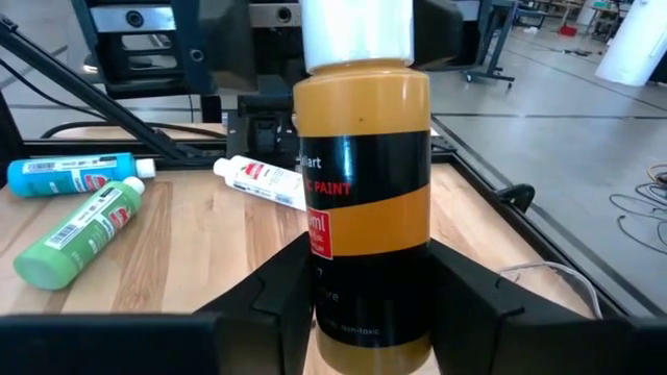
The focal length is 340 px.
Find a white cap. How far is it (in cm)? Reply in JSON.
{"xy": [357, 30], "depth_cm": 7.3}
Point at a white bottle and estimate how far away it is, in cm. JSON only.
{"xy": [272, 182], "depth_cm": 48.2}
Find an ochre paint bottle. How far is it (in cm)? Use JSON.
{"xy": [362, 105], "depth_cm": 7.4}
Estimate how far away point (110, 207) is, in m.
0.40
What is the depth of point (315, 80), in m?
0.08
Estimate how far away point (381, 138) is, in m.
0.08
